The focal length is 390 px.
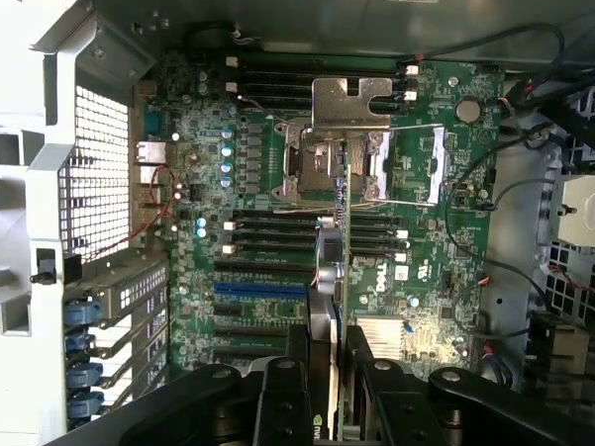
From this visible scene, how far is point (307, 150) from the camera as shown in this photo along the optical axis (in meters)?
0.34

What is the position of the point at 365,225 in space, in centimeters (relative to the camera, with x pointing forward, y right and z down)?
(34.2, 6.0, 0.3)

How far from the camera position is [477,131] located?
0.33m

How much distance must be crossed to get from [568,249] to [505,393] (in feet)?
0.95

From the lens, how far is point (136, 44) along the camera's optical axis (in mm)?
249

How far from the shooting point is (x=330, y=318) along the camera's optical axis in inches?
5.59

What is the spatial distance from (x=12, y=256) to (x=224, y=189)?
0.22 m

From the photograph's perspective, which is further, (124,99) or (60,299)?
(124,99)

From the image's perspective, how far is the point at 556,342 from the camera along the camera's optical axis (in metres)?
0.28

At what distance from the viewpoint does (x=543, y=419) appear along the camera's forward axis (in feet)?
0.27

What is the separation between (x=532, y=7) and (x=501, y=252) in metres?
0.20

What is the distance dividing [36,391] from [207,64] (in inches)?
10.52

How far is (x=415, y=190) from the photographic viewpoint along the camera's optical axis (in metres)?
0.34

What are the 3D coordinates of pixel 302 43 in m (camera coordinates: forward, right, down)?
(0.316, 0.004, -0.145)

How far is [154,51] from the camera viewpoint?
28.1 cm

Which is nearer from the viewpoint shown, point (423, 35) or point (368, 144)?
point (423, 35)

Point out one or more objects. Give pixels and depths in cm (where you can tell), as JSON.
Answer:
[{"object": "gpu", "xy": [334, 287], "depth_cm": 15.1}, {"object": "processor socket", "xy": [326, 157]}, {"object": "motherboard", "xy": [265, 189], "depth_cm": 34.3}]

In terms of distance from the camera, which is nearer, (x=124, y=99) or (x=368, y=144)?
(x=124, y=99)
